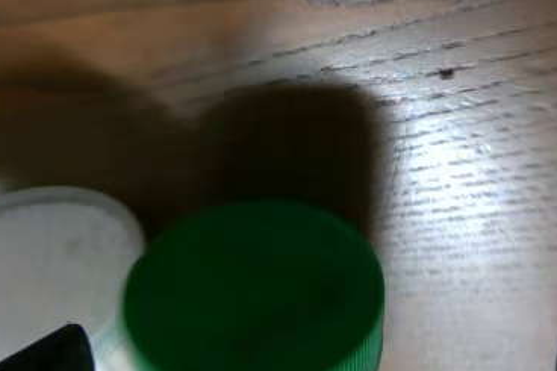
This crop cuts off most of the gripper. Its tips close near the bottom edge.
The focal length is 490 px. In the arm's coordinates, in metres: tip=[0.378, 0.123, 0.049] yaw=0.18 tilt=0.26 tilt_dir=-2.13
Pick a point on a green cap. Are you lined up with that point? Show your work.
Green cap: pixel (255, 294)
Going straight down, the gripper lands at: (353, 186)
Offset right in the image: about -0.020 m
Offset up in the image: about -0.008 m
Image right, in the arm's axes = (cos(yaw), sin(yaw)) = (cos(0.18), sin(0.18)) = (0.984, 0.179)
Image up, in the arm's axes = (-sin(yaw), cos(yaw)) = (-0.179, 0.984)
Move = offset right * image right + offset up * image up = -0.020 * (0.984, 0.179) + (-0.008) * (-0.179, 0.984) = (-0.018, -0.011) m
New position = tip + move = (0.378, 0.123) + (-0.018, -0.011) = (0.360, 0.112) m
Length of the move = sqrt((-0.018)^2 + (-0.011)^2) = 0.021 m
Lined up (within 0.02 m)? 0.021 >= 0.02, so no
